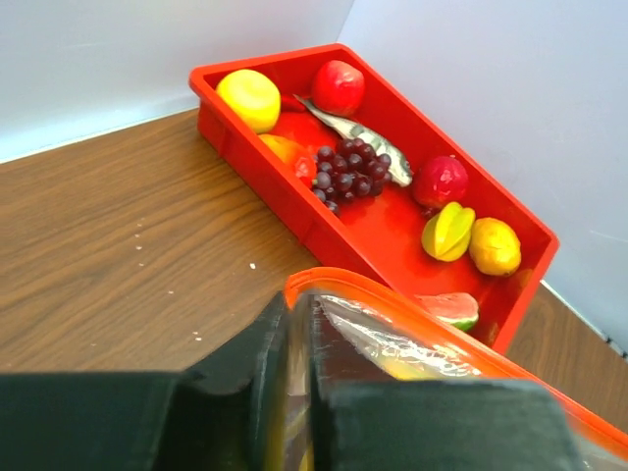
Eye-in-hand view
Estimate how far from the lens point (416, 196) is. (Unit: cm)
Around 53.2 cm
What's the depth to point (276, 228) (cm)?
Around 43.8 cm
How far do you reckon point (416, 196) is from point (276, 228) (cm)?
Around 21.2 cm
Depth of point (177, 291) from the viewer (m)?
Around 0.351 m
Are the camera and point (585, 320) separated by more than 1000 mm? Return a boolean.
False
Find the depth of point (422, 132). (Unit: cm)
Around 55.5 cm
